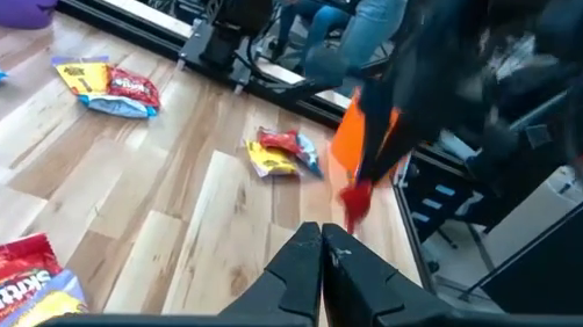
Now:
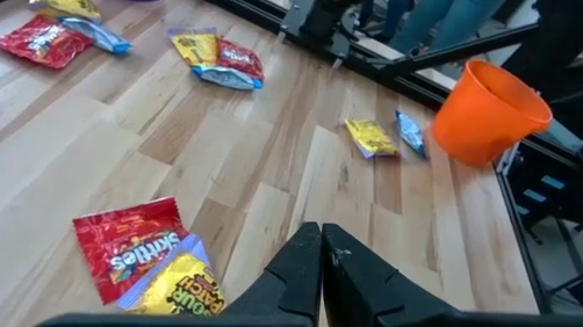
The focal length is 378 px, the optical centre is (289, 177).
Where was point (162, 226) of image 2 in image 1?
[30, 265]
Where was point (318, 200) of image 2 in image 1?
[213, 223]
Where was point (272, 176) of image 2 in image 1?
[164, 203]
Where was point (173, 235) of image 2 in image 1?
[43, 274]
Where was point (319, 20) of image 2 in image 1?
[218, 47]
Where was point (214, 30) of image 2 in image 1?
[105, 59]
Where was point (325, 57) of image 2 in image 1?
[226, 83]
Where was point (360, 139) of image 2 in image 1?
[257, 160]
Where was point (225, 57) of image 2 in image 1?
[117, 85]
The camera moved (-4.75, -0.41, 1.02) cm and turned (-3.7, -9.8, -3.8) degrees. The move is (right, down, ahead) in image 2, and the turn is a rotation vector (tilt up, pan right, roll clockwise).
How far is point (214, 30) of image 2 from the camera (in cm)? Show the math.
Same point in image 1: (105, 59)
Lens distortion: small
Without the rotation = (105, 59) rotated by (3.7, 9.8, 3.8) degrees = (185, 31)
Parallax in x = 185 - 214 = -29 px
Pixels from centre = 185 - 289 = -104 px
Depth = (focal length × move right - pixels from centre × move ahead) / parallax = (378 × (-4.75) - (-104) × 1.02) / (-29) = (-1795.5 - (-106.08)) / (-29) = -1689.42 / (-29) = 58.3 cm
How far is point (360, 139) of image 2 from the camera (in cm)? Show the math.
Same point in image 1: (257, 160)
Lens distortion: small
Without the rotation = (257, 160) rotated by (3.7, 9.8, 3.8) degrees = (324, 135)
Parallax in x = 324 - 360 = -36 px
Pixels from centre = 324 - 289 = 35 px
Depth = (focal length × move right - pixels from centre × move ahead) / parallax = (378 × (-4.75) - 35 × 1.02) / (-36) = (-1795.5 - 35.7) / (-36) = -1831.2 / (-36) = 50.9 cm
